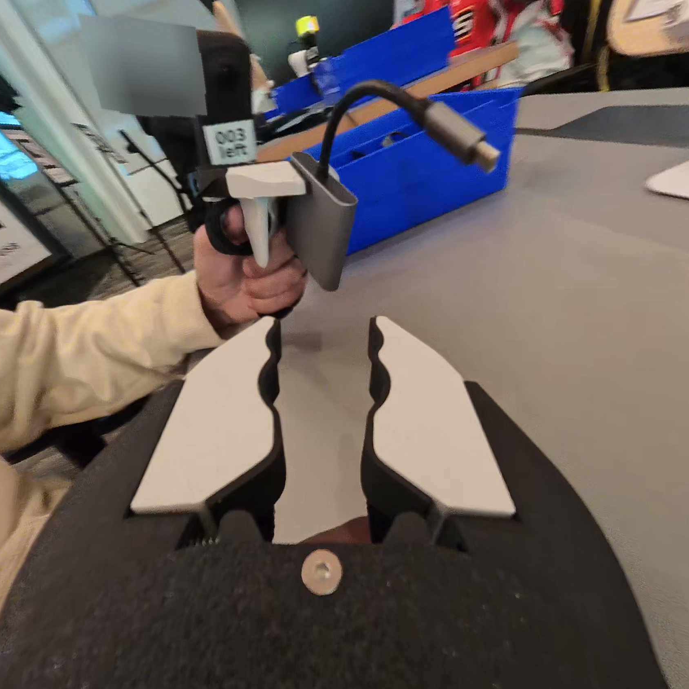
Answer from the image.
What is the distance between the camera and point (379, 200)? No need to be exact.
39 cm
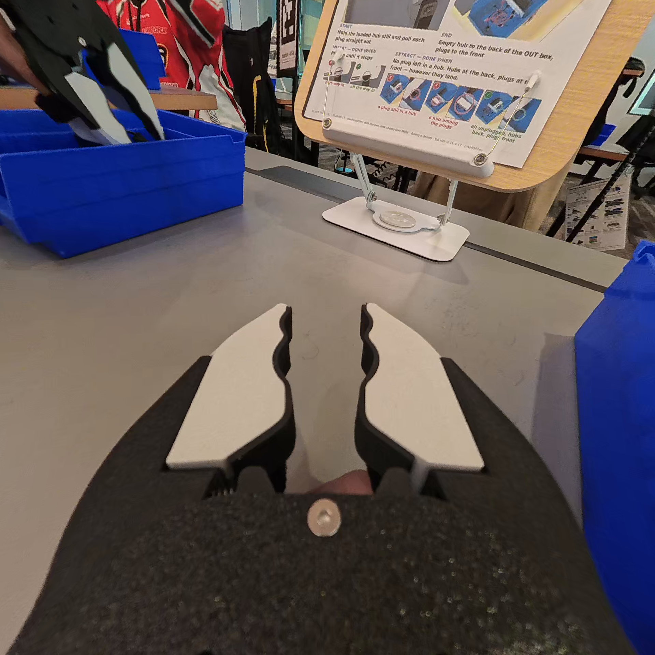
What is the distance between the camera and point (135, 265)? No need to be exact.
31 cm
